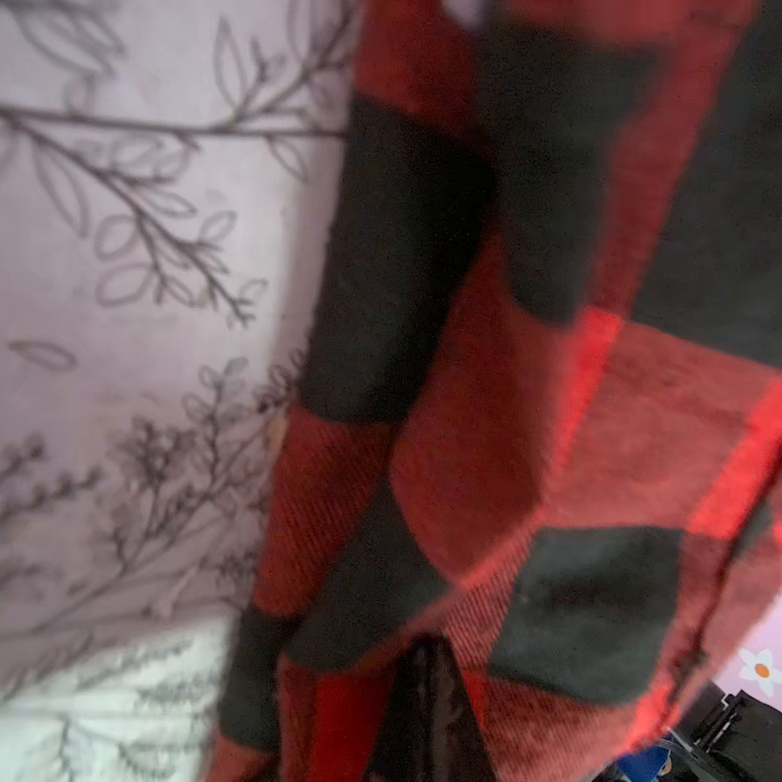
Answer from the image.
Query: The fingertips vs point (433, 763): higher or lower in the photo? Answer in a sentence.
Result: In the photo, the fingertips appear higher than point (433, 763).
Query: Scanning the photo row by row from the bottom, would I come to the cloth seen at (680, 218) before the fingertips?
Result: No.
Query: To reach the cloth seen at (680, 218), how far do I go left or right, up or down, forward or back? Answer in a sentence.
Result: In the end effector's own frame, reaching the cloth takes a move of 1.2 inches to the right, 3.3 inches up and 0.1 inches back.
